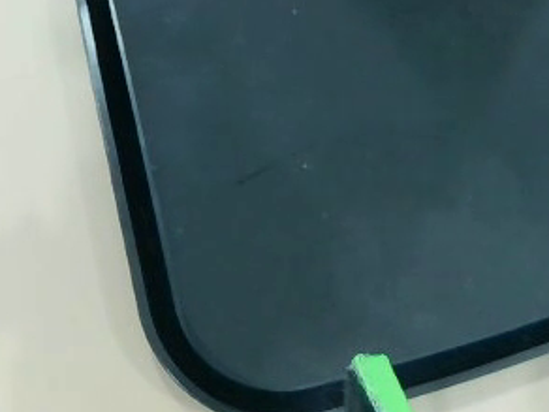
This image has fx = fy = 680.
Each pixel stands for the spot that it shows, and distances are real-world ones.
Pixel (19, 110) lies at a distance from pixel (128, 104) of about 5 centimeters.
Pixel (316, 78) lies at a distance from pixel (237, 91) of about 4 centimeters.
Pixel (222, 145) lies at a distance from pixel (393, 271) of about 9 centimeters.
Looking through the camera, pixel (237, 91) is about 30 centimeters away.
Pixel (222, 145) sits 30 centimeters from the camera.
